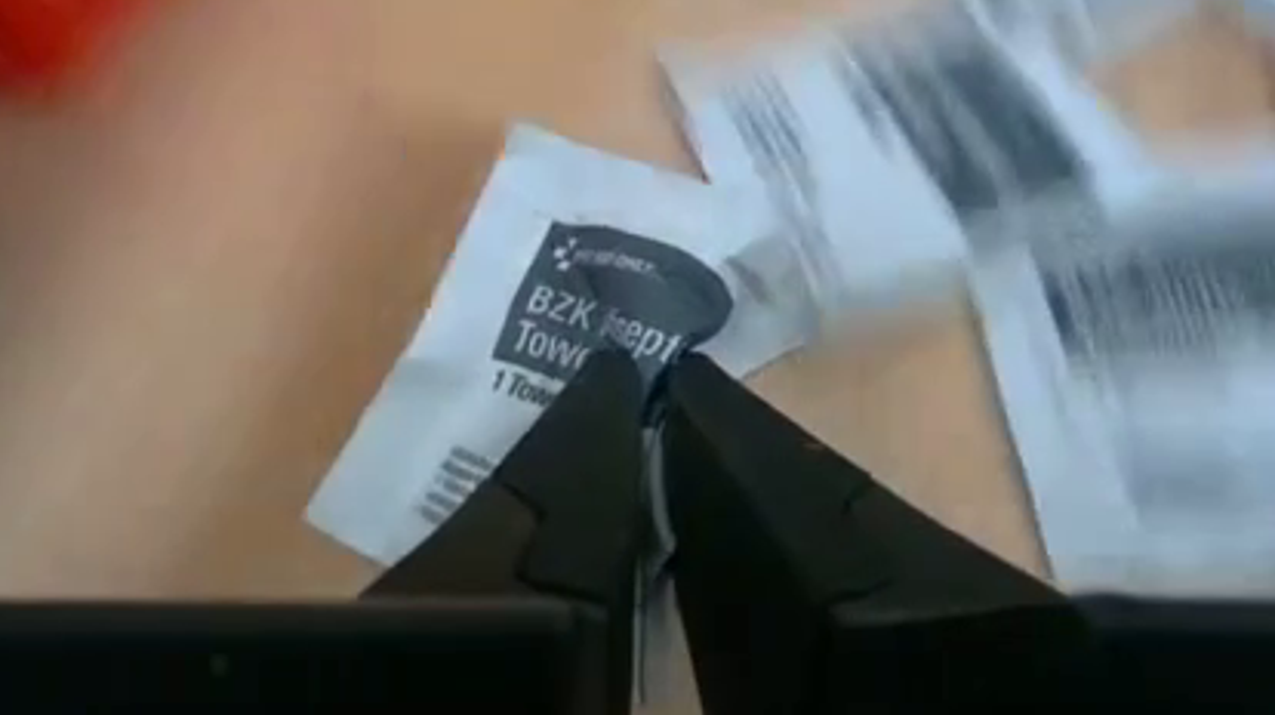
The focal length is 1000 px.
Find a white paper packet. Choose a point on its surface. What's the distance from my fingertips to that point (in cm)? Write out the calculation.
Where the fingertips would meet: pixel (653, 405), depth: about 11.0 cm
White paper packet: pixel (919, 134), depth: about 14.6 cm
Ahead = object depth - fingertip depth = 14.6 - 11.0 = 3.6 cm
Right of the fingertips: about 4.3 cm
Down from the fingertips: about -3.3 cm
Total distance = sqrt(ahead^2 + right^2 + down^2) = sqrt(3.6^2 + 4.3^2 + (-3.3)^2) = 6.5 cm
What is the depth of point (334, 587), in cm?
12.1
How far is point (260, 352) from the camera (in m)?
0.143
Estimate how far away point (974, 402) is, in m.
0.124
